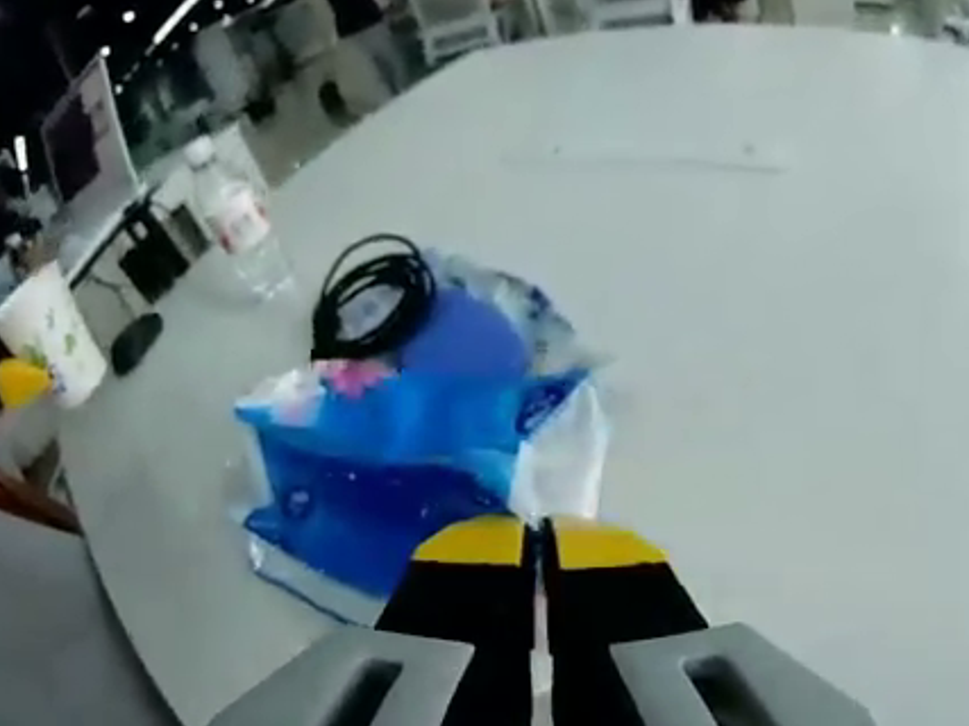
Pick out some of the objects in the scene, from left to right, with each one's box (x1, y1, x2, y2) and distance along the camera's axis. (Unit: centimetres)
- clear plastic bottle: [186, 136, 295, 299]; 37.5 cm
- blue plastic bag: [236, 370, 588, 597]; 13.6 cm
- black coiled cable: [311, 234, 436, 361]; 35.1 cm

